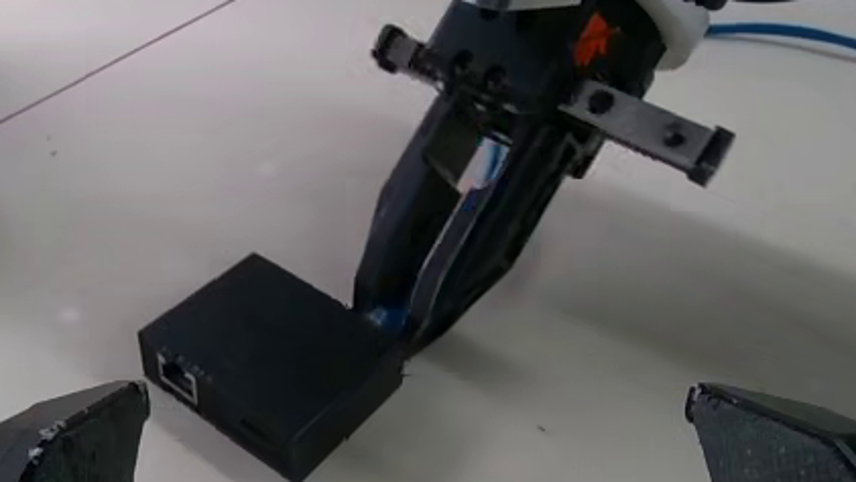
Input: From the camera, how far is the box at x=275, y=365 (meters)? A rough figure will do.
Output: roughly 0.20 meters
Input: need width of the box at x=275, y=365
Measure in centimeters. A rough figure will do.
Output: roughly 6 centimeters
